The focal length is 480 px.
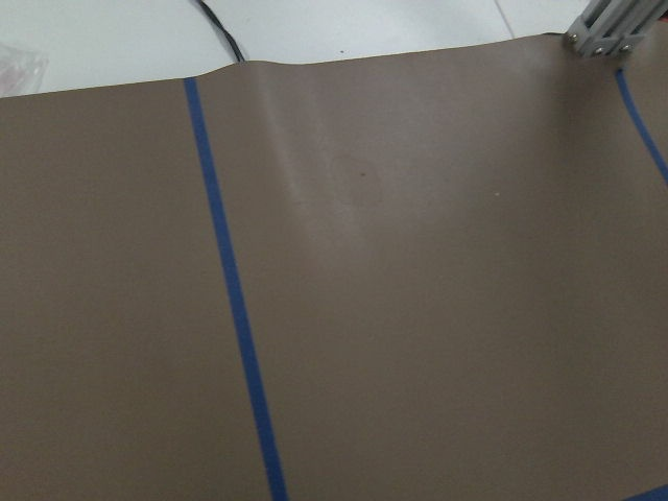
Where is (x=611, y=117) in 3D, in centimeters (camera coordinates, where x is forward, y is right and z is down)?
(45.2, 25.9, -12.7)

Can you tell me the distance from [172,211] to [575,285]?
1.052 feet

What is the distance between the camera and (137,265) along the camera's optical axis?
34.7cm

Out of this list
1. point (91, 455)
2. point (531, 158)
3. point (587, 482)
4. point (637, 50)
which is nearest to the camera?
point (91, 455)

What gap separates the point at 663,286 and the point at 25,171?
51.1 cm

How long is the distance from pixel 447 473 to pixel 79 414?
244mm

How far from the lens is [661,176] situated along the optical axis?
0.436m

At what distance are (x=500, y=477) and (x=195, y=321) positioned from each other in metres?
0.235

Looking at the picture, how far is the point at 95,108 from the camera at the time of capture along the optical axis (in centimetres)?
38.5

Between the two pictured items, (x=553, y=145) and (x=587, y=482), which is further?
(x=553, y=145)

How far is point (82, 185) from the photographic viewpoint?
36.2 cm

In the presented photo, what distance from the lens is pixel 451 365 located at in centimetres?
35.2

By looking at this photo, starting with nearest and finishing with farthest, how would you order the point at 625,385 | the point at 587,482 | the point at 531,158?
the point at 587,482
the point at 625,385
the point at 531,158

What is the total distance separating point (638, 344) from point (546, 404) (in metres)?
0.095

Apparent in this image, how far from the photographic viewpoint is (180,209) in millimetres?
366

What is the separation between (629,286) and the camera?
394 millimetres

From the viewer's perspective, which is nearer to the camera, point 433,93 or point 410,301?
point 410,301

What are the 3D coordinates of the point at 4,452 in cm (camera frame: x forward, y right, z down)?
(29.7, -20.3, 12.3)

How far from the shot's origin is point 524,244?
394mm

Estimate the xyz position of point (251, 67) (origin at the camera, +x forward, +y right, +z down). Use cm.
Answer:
(41.3, -7.1, -15.8)

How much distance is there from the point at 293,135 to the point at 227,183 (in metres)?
0.070

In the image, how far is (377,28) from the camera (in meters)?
0.592

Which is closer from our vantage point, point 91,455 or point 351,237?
point 91,455
